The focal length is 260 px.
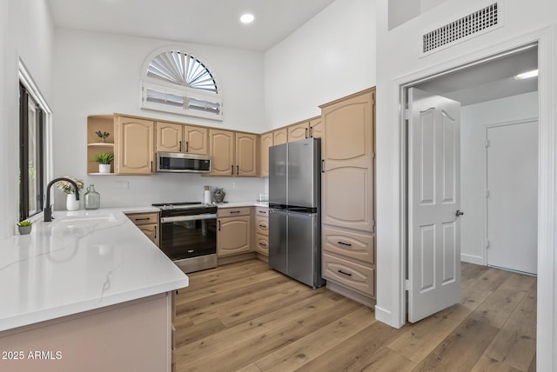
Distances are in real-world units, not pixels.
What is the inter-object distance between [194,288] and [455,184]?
2.96 metres

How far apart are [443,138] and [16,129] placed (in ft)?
10.8

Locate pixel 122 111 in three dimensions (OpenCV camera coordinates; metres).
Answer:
(-2.13, -1.02, 3.55)

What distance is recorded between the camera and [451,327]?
2.16 meters

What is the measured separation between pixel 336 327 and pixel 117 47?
14.1 ft

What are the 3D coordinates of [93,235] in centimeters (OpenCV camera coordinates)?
(-109, 29, 153)

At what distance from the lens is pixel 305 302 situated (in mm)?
2646

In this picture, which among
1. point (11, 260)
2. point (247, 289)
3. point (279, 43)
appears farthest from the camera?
point (279, 43)

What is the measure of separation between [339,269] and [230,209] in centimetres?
186

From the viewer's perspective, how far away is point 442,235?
7.88 feet

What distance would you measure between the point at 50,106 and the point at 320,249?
3.49 m

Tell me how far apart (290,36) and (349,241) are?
11.0ft

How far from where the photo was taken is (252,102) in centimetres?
470

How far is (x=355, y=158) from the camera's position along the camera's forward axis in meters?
2.57

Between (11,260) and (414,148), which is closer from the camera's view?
(11,260)

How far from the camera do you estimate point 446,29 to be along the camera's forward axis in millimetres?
1839

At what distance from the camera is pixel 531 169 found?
3412mm

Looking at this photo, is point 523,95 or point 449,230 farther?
point 523,95

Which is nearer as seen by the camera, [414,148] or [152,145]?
[414,148]

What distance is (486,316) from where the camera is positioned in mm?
2322

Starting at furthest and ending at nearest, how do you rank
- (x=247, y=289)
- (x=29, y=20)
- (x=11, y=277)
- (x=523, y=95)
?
(x=523, y=95) → (x=247, y=289) → (x=29, y=20) → (x=11, y=277)

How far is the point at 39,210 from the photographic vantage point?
2.55m

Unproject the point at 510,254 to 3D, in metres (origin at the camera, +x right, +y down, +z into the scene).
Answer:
(3.18, 0.94, 3.56)
